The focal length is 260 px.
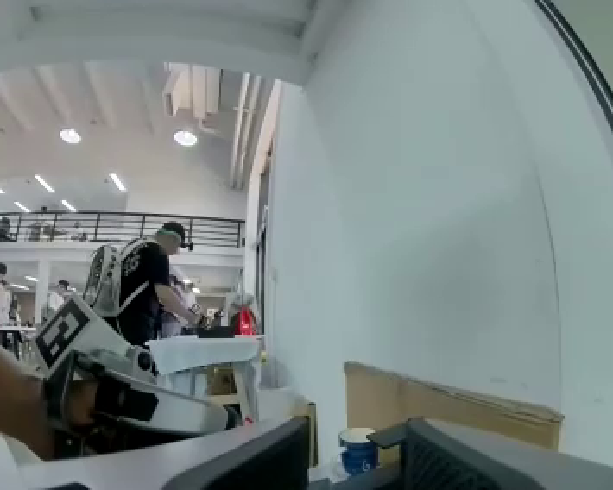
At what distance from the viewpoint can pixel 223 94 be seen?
18.791 ft

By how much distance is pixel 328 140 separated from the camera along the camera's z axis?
1.185 metres

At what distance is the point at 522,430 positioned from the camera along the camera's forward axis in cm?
19.2

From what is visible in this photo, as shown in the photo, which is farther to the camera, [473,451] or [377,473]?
[377,473]

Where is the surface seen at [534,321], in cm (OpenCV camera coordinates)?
(28.5, 8.7, 24.2)

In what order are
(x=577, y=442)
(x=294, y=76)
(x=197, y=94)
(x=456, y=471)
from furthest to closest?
(x=197, y=94), (x=294, y=76), (x=577, y=442), (x=456, y=471)

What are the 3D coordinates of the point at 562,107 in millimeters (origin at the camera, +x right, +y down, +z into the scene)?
(301, -193, 223)

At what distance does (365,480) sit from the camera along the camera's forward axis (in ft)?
0.773

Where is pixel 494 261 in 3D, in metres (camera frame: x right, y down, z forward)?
(0.274, 0.015, 0.323)

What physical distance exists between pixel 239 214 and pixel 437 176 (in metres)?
7.979

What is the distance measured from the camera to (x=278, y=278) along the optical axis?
6.711ft

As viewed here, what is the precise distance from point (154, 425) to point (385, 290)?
1.798 feet

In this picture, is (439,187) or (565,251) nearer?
(565,251)

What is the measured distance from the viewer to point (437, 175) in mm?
477

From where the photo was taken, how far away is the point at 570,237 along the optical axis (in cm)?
20.5

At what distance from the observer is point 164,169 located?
7053mm

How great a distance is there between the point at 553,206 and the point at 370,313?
1.653ft

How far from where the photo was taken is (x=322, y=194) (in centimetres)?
118.9

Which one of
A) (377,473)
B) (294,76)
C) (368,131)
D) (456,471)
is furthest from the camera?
(294,76)

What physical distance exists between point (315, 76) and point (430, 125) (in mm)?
1399

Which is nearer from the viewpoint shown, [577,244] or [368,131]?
[577,244]

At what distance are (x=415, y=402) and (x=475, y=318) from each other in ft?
0.672

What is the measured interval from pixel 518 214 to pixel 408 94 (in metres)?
0.476
